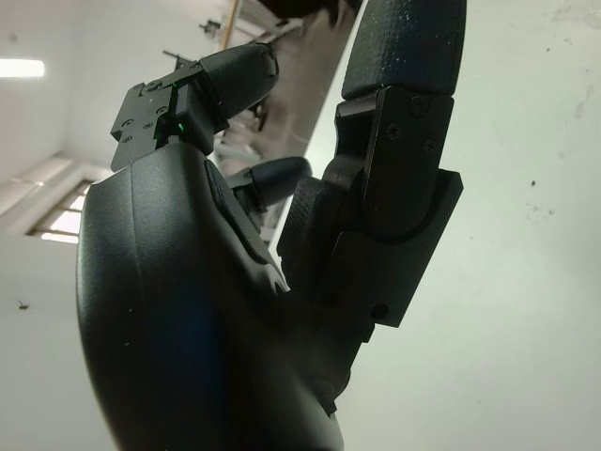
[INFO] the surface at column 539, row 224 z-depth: 0.20 m
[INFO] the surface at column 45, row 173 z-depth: 3.50 m
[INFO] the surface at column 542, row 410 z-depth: 0.17 m
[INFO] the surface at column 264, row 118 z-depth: 3.26 m
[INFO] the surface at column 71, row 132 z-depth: 3.69 m
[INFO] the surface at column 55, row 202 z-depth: 3.56 m
